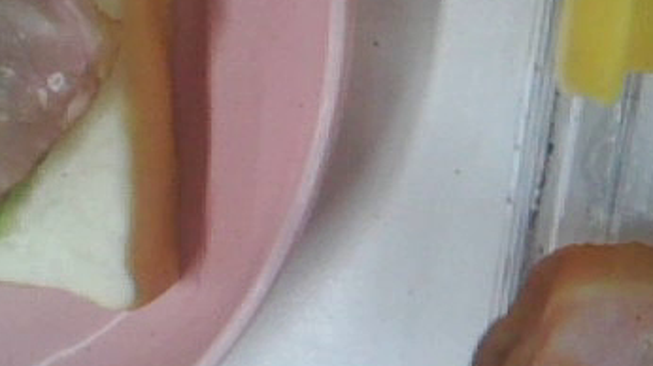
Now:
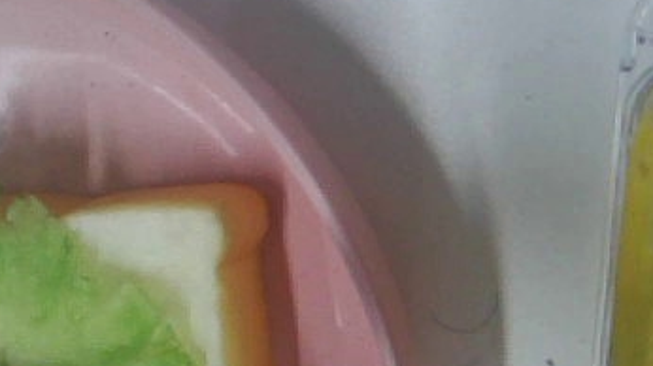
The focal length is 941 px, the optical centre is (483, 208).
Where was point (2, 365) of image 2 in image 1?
out of view
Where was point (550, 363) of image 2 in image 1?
out of view
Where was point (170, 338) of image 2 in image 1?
out of view
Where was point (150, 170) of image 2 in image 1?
out of view
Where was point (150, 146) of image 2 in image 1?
out of view
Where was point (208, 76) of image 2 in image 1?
out of view
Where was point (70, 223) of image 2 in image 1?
out of view
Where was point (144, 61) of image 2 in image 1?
out of view
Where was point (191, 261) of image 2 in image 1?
out of view
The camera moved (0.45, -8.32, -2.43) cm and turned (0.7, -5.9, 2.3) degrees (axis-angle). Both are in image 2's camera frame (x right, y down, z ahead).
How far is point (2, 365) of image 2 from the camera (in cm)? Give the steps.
Match in image 1: out of view, so can't triangulate
Depth ≈ 19.3 cm
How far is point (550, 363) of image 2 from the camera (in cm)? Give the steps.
Match in image 1: out of view, so can't triangulate
Depth ≈ 19.9 cm
